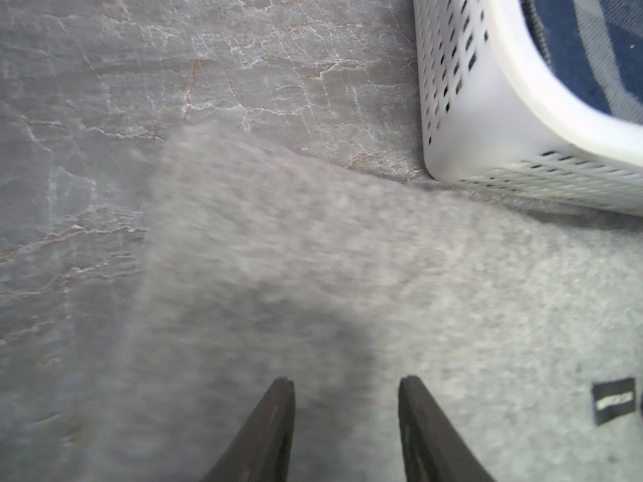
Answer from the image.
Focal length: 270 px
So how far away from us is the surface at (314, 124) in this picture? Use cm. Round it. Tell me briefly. The surface at (314, 124) appears at a camera distance of 18cm.
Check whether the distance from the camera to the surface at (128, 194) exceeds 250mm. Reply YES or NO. NO
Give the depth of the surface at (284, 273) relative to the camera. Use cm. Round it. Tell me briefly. Looking through the camera, the surface at (284, 273) is about 15cm away.
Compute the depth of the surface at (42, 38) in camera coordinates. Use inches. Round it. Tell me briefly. From the lens, the surface at (42, 38) is about 6in away.
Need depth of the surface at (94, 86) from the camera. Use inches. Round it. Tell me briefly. The distance between the lens and the surface at (94, 86) is 6in.
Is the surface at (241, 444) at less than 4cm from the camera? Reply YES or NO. NO
